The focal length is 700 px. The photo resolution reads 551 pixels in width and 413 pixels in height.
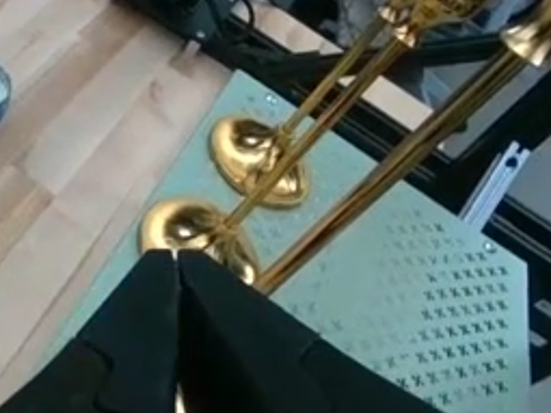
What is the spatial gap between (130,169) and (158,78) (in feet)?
0.490

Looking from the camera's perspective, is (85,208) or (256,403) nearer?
(256,403)

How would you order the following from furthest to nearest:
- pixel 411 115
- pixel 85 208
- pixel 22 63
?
pixel 411 115
pixel 22 63
pixel 85 208

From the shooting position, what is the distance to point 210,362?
0.082 m

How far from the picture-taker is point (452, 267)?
490 millimetres

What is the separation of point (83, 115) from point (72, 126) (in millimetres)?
23

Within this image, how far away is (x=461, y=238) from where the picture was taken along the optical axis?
512 mm

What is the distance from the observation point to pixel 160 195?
391mm

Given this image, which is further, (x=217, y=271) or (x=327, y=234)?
(x=327, y=234)

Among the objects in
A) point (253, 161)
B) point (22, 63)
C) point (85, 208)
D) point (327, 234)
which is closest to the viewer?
point (327, 234)

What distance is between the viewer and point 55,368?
65 millimetres

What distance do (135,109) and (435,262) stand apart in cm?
32.5

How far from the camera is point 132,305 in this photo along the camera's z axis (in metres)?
0.083

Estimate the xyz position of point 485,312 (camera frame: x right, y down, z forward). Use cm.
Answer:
(12.5, 6.5, 47.7)

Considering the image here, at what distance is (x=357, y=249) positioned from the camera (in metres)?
0.458

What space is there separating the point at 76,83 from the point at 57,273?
0.738ft

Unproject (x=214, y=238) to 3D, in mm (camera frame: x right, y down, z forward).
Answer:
(-31, 16, 352)

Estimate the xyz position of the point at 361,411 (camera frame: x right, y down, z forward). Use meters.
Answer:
(0.007, 0.017, 0.063)

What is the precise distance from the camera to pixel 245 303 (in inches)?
3.41

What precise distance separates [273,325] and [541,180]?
345.1cm

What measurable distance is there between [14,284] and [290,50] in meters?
0.496

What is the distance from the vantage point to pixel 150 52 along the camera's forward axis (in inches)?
29.37
